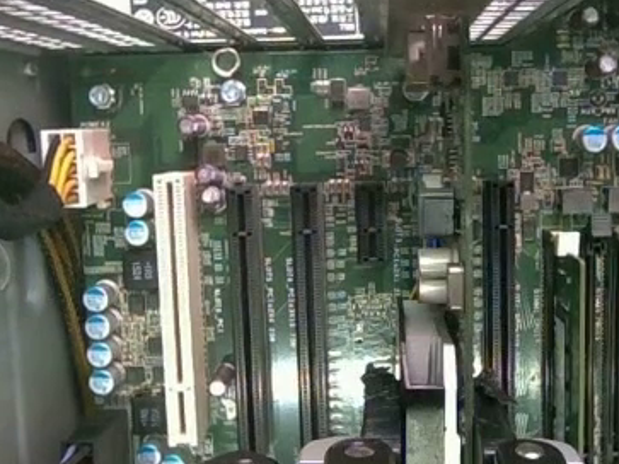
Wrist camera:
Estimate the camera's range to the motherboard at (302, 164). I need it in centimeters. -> 21.9 cm or so.
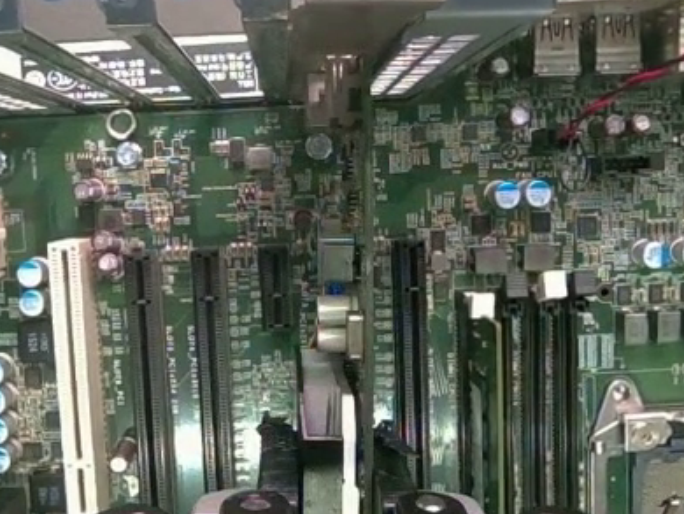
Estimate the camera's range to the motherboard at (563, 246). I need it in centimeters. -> 22.0 cm or so.
